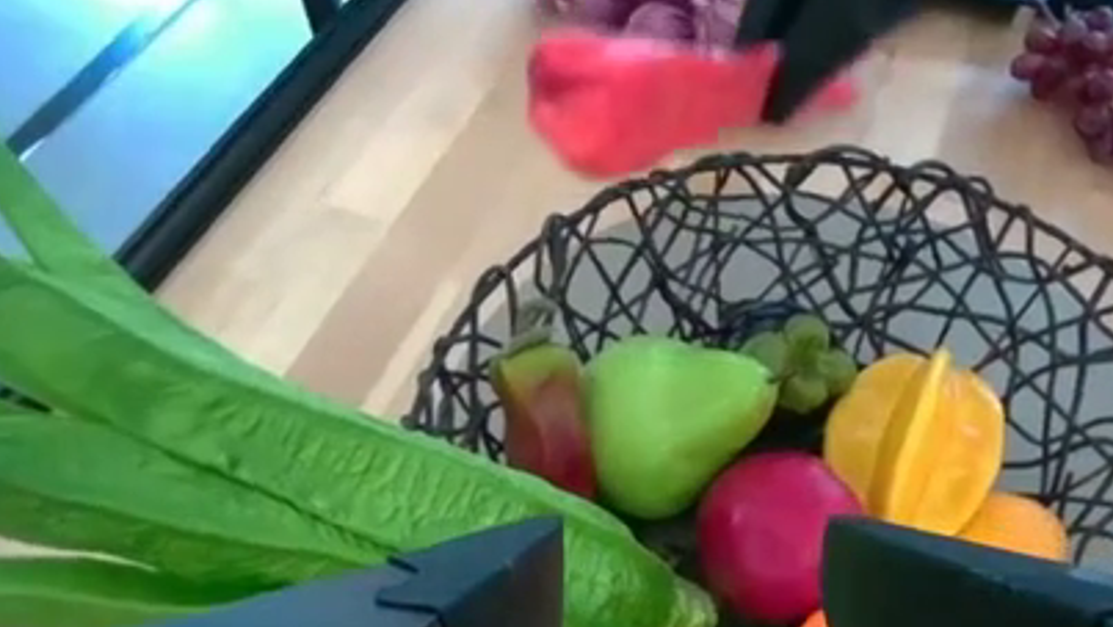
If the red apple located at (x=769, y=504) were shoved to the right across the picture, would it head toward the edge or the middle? the edge
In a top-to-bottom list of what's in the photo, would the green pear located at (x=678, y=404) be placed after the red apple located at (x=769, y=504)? no
